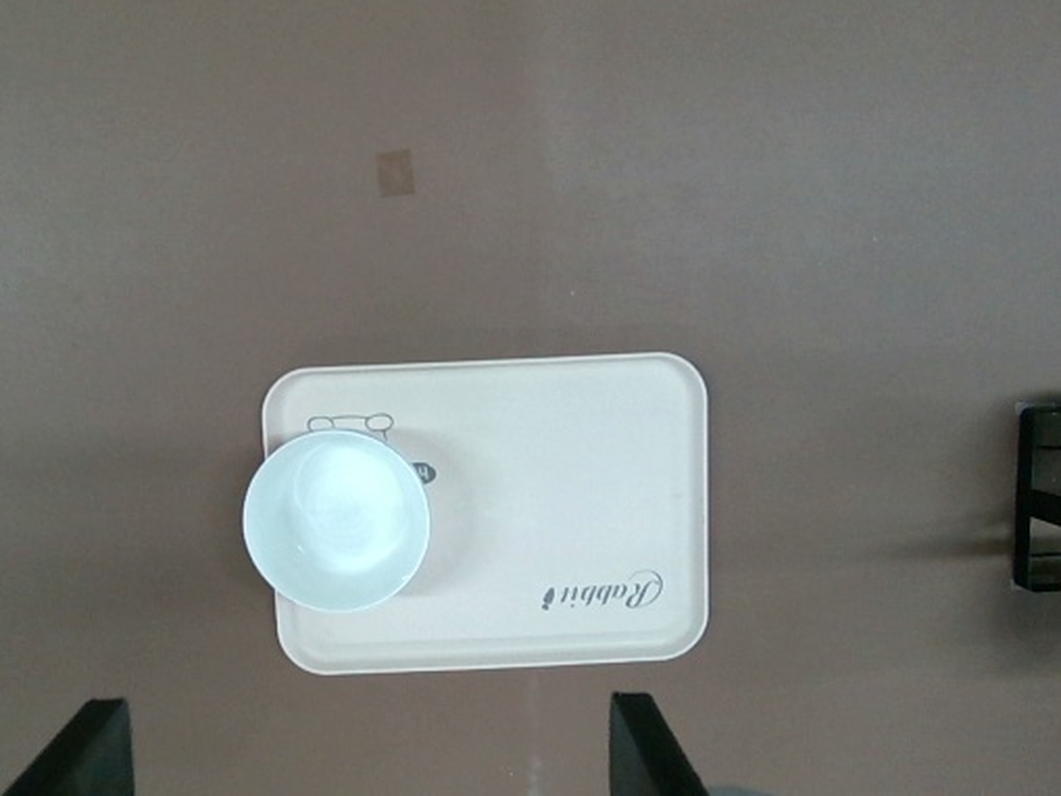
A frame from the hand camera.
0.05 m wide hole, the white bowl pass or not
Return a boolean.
False

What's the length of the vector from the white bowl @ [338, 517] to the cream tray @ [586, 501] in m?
They're about 0.173 m apart.

